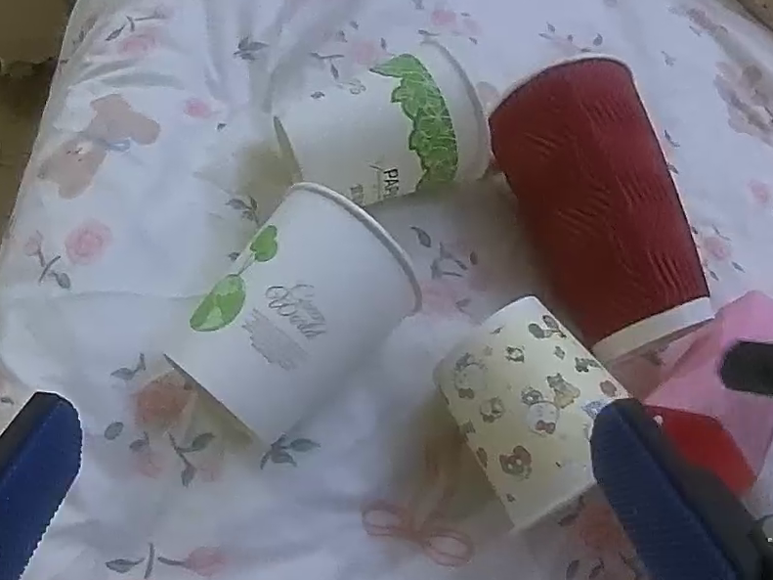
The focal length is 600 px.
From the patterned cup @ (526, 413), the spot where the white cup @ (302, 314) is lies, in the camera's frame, 0.075 m left, 0.034 m up and 0.009 m forward.
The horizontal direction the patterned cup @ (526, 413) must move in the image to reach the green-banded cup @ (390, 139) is left.
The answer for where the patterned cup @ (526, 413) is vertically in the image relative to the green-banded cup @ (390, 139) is down.
